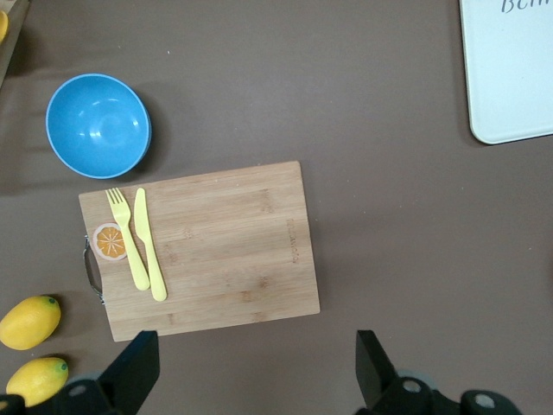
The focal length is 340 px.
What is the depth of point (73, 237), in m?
0.511
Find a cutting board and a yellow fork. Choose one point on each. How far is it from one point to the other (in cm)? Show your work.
Cutting board: at (231, 229), depth: about 49.6 cm
Yellow fork: at (117, 203), depth: about 48.6 cm
Difference across the image: about 16.8 cm
Depth difference = 49.6 - 48.6 = 1.0 cm
Distance = sqrt(difference across the image^2 + depth difference^2) = sqrt(16.8^2 + 1.0^2) = 16.8 cm
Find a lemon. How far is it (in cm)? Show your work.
Pixel: (33, 319)
Edges: (15, 306), (44, 339)
Apparent size = sqrt((44 - 15)^2 + (339 - 306)^2) = 44 px
Actual size: about 6.3 cm
Distance from the camera = focal length * actual size / apparent size = 340 * 6.3 / 44 = 48.7 cm
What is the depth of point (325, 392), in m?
0.554
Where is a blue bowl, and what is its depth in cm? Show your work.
Pixel: (98, 127)
Edges: (62, 161), (132, 90)
Apparent size = sqrt((132 - 62)^2 + (161 - 90)^2) = 100 px
Actual size: about 13.3 cm
Distance from the camera = focal length * actual size / apparent size = 340 * 13.3 / 100 = 45.2 cm
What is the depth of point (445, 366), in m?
0.549
